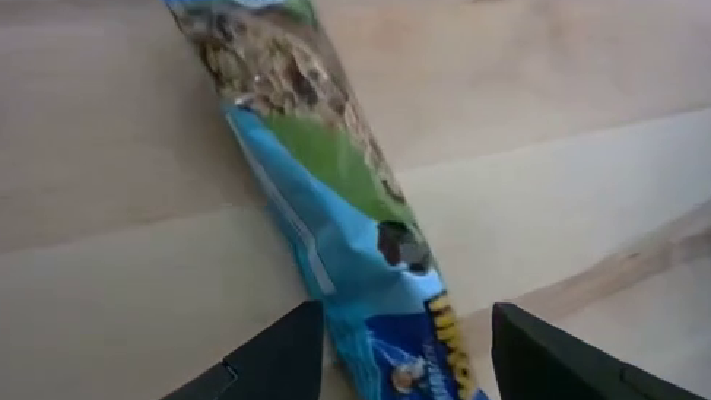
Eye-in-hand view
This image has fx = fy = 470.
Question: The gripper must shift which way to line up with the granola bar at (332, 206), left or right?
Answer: left

